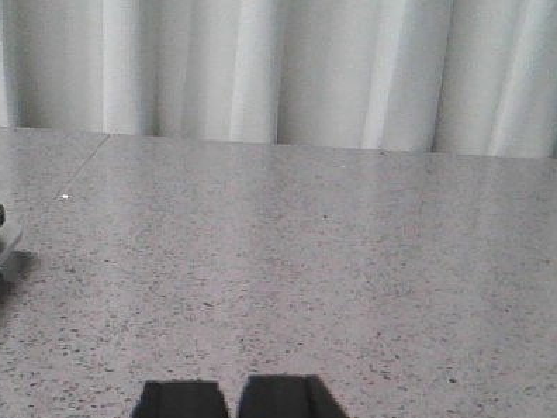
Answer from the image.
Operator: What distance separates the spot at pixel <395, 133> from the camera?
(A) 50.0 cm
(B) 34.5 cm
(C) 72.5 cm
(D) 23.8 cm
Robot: (C)
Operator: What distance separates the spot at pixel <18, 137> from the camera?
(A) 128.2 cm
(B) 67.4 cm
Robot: (B)
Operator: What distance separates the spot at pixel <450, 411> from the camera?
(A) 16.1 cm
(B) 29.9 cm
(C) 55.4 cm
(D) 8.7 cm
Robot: (B)
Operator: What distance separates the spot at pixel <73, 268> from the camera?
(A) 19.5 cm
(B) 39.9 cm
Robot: (B)
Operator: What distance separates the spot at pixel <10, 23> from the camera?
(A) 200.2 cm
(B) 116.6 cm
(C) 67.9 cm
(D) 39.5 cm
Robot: (C)
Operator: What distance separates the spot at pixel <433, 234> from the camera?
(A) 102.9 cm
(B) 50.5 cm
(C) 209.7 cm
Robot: (B)
